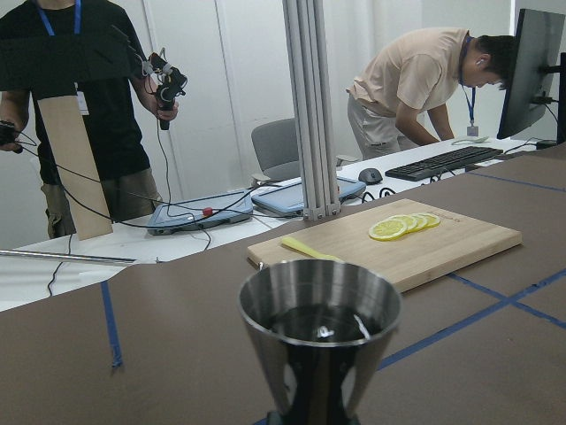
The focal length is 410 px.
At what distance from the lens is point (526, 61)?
1.047 metres

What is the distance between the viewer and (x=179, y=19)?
2.386m

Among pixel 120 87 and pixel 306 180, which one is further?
pixel 120 87

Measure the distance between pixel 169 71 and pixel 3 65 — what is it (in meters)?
0.410

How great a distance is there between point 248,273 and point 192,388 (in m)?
0.230

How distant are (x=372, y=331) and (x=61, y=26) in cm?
167.3

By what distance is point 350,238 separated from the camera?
24.93 inches

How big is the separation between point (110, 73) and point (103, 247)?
1.545 feet

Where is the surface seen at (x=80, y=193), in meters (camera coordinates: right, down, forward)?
(-0.565, -0.060, 1.146)

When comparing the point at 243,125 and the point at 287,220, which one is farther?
the point at 243,125

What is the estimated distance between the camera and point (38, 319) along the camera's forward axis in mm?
559

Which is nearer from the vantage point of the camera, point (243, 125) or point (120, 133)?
point (120, 133)

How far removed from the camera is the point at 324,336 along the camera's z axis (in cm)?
20.9

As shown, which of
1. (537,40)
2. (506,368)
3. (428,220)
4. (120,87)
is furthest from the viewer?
(120,87)

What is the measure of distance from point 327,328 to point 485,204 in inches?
24.92

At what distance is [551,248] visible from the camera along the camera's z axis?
0.556 metres

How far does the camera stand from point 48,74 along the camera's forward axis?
105.6 cm

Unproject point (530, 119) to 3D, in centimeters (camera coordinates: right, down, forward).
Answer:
(72.0, -27.7, 119.7)

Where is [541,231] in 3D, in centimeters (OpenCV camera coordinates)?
(38.4, 2.5, 61.0)

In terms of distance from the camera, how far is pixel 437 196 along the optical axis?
823mm

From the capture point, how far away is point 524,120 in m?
1.164

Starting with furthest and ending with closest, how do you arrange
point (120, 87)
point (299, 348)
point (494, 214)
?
point (120, 87) → point (494, 214) → point (299, 348)

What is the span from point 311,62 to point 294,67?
3.1cm
